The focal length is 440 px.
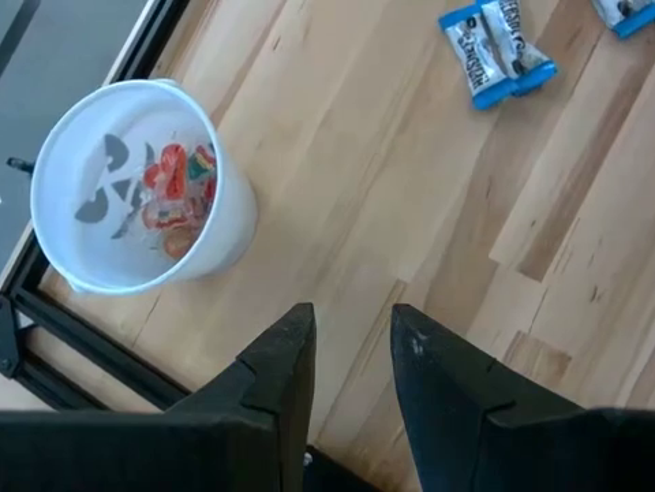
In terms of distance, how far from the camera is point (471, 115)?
37.4 centimetres

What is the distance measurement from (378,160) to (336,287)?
0.12m

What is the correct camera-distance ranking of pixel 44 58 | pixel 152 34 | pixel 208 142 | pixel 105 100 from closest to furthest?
pixel 105 100, pixel 208 142, pixel 152 34, pixel 44 58

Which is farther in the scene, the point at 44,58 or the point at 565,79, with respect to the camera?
the point at 44,58

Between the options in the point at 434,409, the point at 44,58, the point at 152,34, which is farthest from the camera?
the point at 44,58

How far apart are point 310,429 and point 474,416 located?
331 mm

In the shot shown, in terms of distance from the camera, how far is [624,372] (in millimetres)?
330

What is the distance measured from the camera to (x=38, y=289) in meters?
0.42

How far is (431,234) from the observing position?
36.8 cm

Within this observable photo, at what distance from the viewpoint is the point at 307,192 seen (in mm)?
391

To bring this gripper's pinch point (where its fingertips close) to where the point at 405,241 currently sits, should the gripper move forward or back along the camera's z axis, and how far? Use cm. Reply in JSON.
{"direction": "forward", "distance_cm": 26.1}

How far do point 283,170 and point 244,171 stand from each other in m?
0.04

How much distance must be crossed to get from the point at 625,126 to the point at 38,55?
184.4cm

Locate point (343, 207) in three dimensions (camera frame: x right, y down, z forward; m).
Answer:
(0.013, -0.034, 0.384)

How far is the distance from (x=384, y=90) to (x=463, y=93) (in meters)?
0.07

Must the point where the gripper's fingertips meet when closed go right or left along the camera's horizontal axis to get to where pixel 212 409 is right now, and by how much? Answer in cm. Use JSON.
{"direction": "left", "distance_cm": 2.3}

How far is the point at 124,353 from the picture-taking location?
39.4 cm

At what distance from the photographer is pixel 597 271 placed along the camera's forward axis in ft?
1.12

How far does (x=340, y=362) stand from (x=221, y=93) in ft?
0.89

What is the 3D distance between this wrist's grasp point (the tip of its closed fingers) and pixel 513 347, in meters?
0.28

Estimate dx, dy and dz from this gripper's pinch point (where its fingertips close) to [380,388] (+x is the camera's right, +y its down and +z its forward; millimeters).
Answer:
(35, 96, 250)

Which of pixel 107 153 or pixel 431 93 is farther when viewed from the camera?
pixel 431 93

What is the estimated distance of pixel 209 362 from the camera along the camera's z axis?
388mm

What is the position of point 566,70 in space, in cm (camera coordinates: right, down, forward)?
(19.6, -14.4, 36.4)

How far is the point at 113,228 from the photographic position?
0.37 metres

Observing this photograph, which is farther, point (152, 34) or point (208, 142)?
point (152, 34)

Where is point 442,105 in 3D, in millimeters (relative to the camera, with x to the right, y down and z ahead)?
(98, -119, 379)
